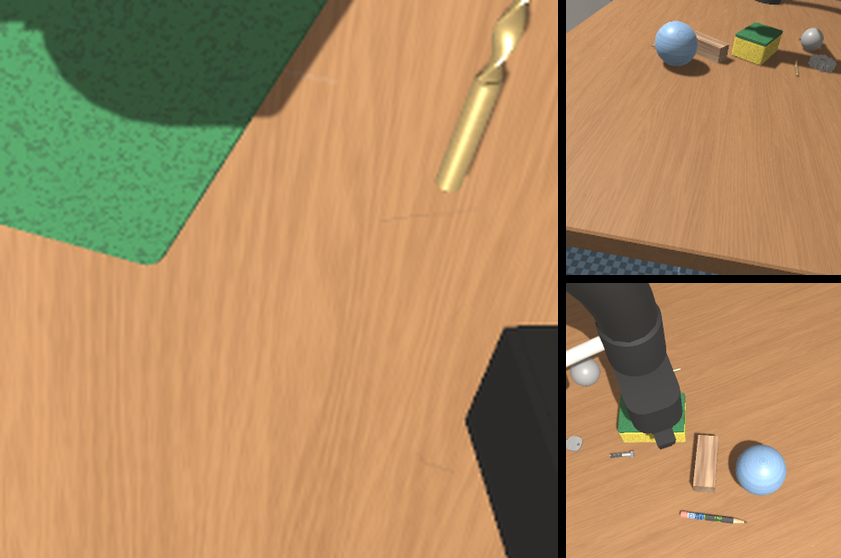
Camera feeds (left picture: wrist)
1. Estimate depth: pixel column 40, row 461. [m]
0.295m
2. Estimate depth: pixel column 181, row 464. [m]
0.303m
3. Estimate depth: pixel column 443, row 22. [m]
0.218m
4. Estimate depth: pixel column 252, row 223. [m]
0.247m
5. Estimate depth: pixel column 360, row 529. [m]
0.334m
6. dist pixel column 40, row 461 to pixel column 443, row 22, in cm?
15.0cm
